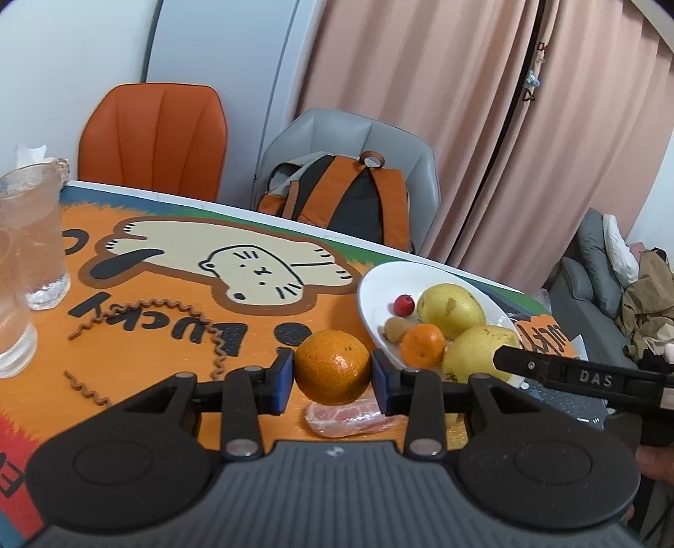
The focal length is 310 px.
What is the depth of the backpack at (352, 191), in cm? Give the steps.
True size: about 33.7 cm
Edges: (274, 170), (408, 206)
Size in pixels = sqrt((408 - 274)^2 + (206 - 170)^2) = 139 px
Distance from the camera = focal length * true size / size in pixels = 310 * 33.7 / 139 = 75.2 cm
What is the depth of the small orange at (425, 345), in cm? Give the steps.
True size: about 3.8 cm
Edges: (400, 342), (444, 348)
Size in pixels = sqrt((444 - 400)^2 + (348 - 342)^2) = 44 px
Distance from the camera = focal length * true size / size in pixels = 310 * 3.8 / 44 = 26.8 cm
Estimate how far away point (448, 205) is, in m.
1.511
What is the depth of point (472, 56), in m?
1.081
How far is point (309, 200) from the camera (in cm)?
67.5
